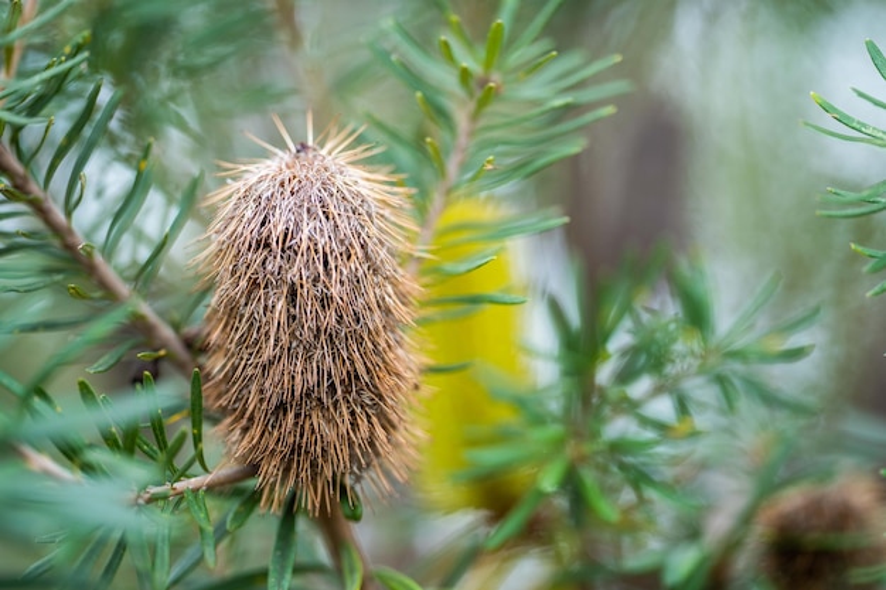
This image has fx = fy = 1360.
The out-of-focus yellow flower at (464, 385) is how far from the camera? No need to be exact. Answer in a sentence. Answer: The camera sees the out-of-focus yellow flower at (464, 385) at a depth of 35 cm.
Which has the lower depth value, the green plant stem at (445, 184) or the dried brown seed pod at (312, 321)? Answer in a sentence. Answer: Weighing the green plant stem at (445, 184) against the dried brown seed pod at (312, 321) for camera distance, the nearer is the dried brown seed pod.
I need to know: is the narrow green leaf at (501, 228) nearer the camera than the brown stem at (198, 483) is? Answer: no
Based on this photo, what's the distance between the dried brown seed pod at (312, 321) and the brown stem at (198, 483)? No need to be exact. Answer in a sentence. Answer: A straight line from the dried brown seed pod at (312, 321) to the brown stem at (198, 483) would be 4 cm long.
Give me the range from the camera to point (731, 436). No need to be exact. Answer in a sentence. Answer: The z-distance from the camera to point (731, 436) is 38 cm.
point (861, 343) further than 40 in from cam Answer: no
